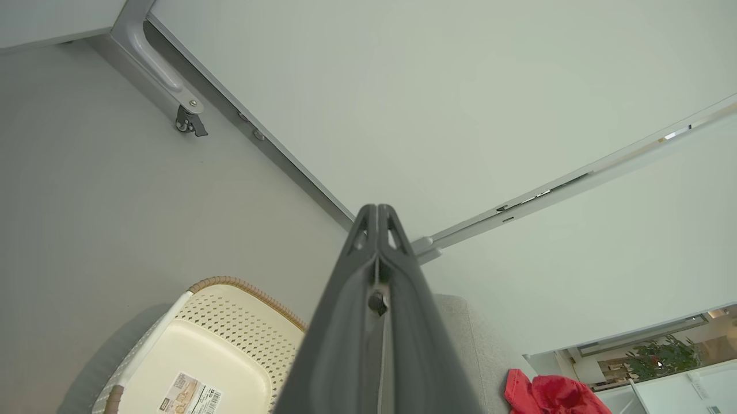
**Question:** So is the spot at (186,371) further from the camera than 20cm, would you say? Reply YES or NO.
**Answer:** YES

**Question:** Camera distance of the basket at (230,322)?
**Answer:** 46.9cm

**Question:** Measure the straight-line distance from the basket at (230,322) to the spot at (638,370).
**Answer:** 533.3cm

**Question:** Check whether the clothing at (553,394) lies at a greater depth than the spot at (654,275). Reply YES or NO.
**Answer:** NO

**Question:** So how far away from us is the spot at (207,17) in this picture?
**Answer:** 59.4cm

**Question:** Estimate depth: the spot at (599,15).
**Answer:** 53.8cm

